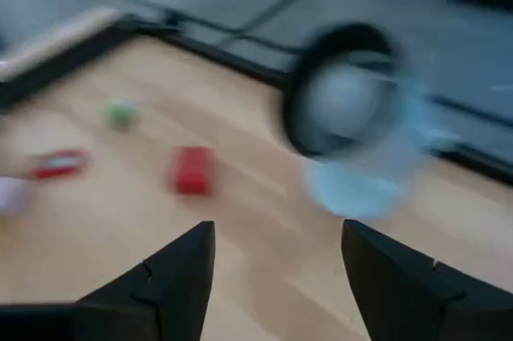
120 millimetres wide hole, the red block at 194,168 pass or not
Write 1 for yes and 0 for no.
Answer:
1
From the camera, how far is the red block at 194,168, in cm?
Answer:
39.2 centimetres.
